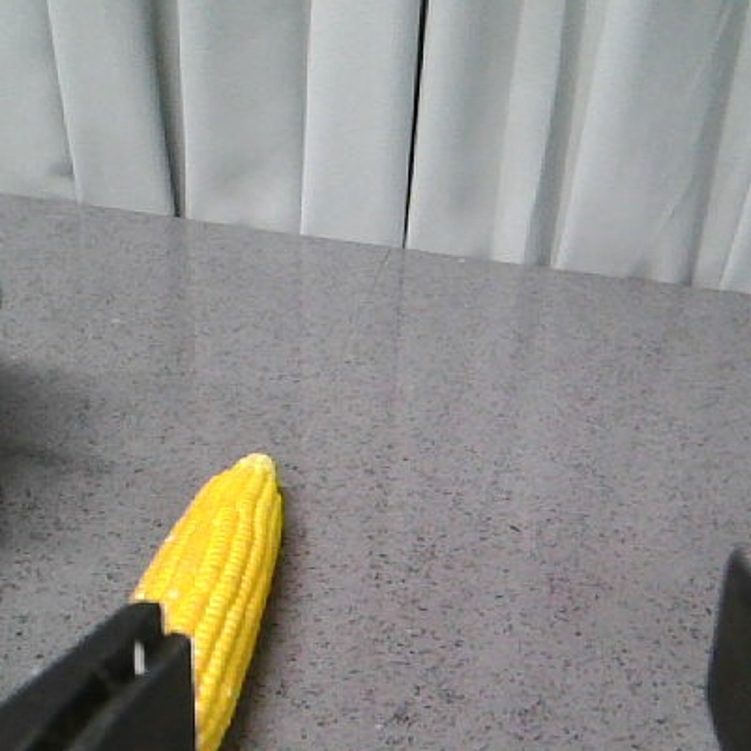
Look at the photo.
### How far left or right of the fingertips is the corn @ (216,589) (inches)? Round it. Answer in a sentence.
Lining my fingers up with the corn @ (216,589) takes a sideways move of 3 in left.

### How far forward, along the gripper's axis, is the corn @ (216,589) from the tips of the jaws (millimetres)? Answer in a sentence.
The along-axis distance from the fingertips to the corn @ (216,589) works out to 209 mm.

